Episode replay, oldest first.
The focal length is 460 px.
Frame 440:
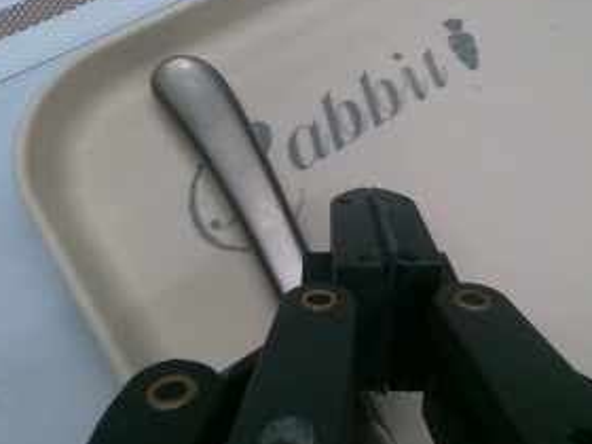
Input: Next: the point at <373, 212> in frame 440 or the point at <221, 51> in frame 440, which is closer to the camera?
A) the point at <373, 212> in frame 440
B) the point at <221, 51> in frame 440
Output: A
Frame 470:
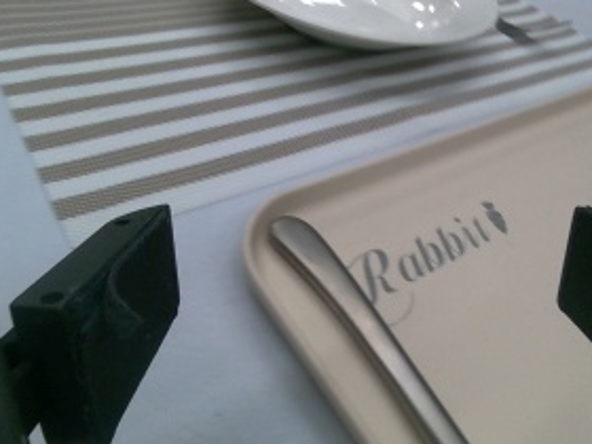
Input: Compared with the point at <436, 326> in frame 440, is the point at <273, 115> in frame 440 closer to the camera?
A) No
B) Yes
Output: A
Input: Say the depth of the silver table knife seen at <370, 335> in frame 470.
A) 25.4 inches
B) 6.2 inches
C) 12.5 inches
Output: B
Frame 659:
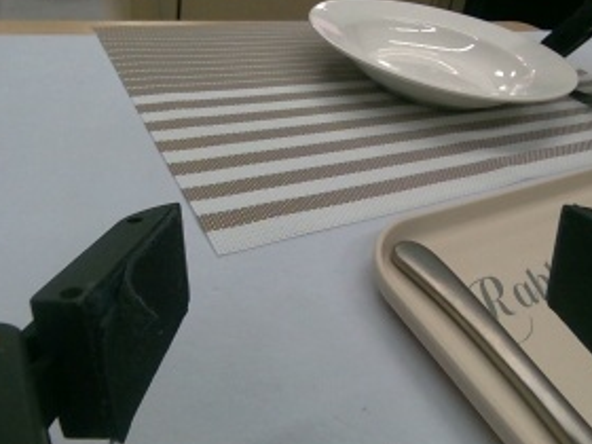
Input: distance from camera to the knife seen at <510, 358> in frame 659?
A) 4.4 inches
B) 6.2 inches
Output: B
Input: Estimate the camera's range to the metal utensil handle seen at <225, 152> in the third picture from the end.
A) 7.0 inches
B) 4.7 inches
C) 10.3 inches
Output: B
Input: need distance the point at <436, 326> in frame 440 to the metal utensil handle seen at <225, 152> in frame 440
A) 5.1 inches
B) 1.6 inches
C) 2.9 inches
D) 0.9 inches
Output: C
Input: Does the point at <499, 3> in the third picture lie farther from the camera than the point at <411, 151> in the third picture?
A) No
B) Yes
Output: B
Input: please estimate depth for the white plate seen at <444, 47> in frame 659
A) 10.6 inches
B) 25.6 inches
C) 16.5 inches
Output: C
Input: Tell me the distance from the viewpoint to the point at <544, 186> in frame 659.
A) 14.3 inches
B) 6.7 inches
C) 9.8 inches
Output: C
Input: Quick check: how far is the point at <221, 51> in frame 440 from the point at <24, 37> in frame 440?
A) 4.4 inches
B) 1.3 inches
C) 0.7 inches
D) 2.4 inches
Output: D
